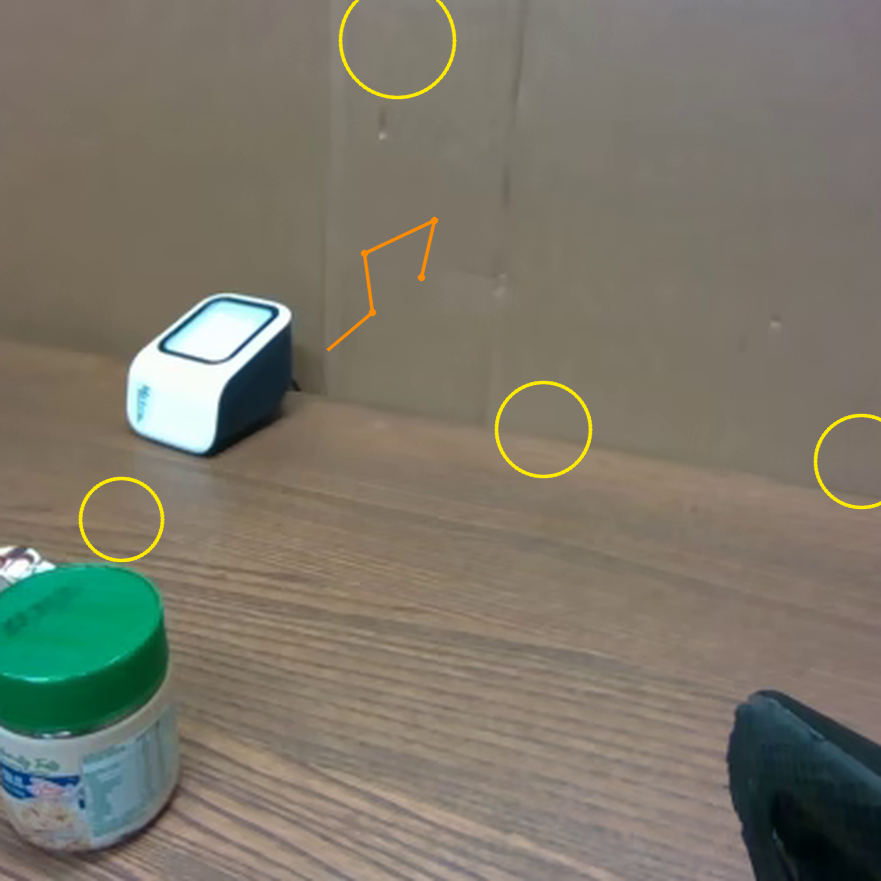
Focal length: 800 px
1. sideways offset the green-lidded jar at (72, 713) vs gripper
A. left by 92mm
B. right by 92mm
A
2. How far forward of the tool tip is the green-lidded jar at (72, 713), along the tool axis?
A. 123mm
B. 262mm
A
